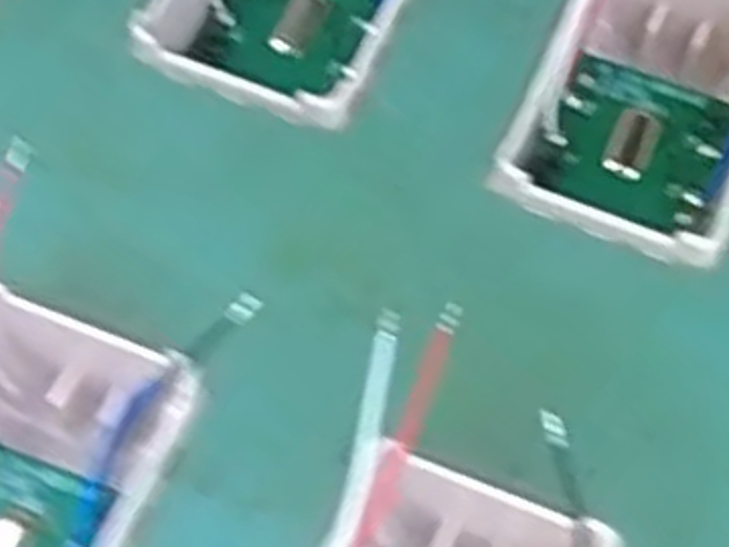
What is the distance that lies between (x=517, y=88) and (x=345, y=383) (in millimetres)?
31

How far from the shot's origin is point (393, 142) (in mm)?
110

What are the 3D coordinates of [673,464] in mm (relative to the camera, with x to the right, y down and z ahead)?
(23, 14, 98)

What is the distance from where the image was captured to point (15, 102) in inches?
4.37

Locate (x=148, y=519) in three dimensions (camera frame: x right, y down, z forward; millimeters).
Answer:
(-15, 17, 93)

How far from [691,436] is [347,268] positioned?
2.9cm

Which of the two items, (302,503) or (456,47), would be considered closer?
(302,503)

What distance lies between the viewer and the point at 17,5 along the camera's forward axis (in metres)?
0.116

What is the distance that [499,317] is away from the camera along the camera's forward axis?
0.103 metres

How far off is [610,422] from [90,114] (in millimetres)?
49

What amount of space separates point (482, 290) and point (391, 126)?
0.054ft

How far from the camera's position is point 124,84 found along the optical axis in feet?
0.370

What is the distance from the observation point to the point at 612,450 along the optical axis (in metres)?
0.098

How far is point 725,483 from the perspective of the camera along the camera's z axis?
0.318 feet

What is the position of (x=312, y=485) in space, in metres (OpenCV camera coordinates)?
(-0.004, 0.015, 0.096)

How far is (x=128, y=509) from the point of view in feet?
0.306

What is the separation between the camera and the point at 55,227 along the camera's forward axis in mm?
106

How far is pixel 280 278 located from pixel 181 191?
0.011 m
